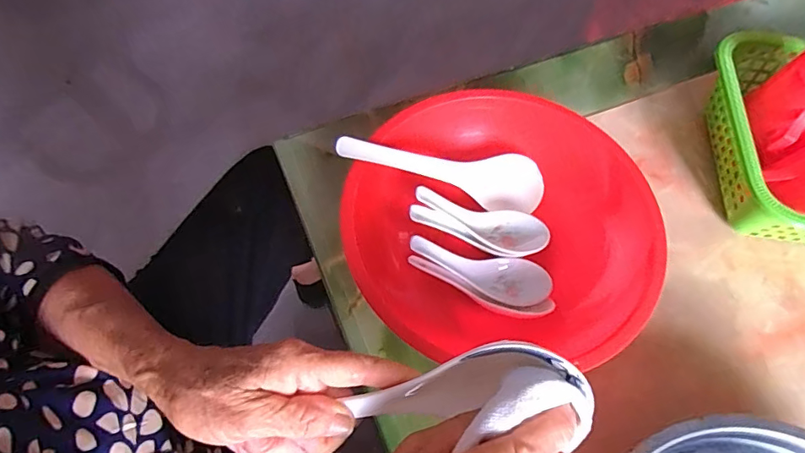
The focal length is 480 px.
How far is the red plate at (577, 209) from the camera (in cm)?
41.3
